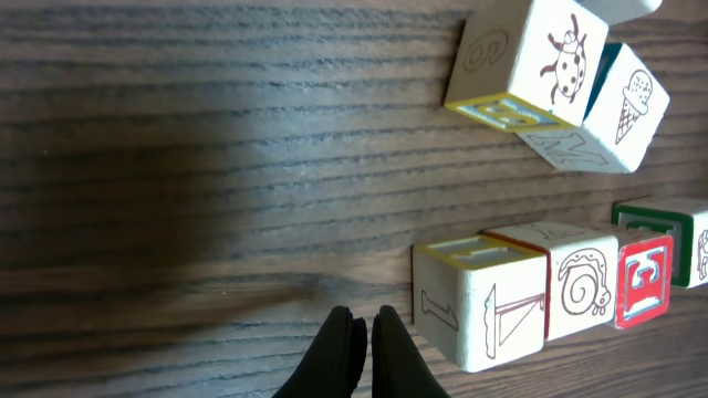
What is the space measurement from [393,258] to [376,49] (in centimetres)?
6.6

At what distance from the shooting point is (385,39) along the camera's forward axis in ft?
0.358

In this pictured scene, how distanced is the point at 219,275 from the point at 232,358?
0.083 ft

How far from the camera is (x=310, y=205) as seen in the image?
0.107 m

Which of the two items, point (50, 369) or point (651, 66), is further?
point (651, 66)

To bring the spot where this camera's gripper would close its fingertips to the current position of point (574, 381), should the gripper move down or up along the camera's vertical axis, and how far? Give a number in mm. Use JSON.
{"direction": "down", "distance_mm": 50}

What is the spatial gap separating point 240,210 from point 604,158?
0.378 ft

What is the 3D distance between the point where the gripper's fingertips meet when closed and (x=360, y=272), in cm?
2.3

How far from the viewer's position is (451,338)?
0.103 metres

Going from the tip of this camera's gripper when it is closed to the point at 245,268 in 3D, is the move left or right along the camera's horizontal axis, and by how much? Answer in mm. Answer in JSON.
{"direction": "left", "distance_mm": 30}

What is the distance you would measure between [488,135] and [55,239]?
0.130 metres

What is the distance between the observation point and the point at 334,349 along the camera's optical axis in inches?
2.73

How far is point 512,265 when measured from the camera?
0.326 ft

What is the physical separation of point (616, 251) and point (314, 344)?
0.340ft

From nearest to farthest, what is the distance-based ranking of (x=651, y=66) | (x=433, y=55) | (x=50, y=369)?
(x=50, y=369) → (x=433, y=55) → (x=651, y=66)

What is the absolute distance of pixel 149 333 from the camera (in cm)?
9.4

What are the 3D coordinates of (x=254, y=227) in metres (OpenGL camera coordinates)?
(-0.028, -0.008, -0.102)

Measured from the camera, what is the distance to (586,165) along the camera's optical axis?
4.94 inches

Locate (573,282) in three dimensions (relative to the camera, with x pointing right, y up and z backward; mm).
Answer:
(67, -25, -109)

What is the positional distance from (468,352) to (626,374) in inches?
5.48

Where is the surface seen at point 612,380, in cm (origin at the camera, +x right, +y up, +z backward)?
(12.6, -8.9, -17.4)

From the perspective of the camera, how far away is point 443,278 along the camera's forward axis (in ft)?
0.346

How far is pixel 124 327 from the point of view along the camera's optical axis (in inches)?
3.62

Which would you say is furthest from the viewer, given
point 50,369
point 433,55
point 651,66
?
point 651,66

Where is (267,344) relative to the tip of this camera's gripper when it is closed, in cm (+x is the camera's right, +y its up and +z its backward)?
(-2.5, -0.9, -1.2)

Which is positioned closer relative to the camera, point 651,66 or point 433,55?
point 433,55
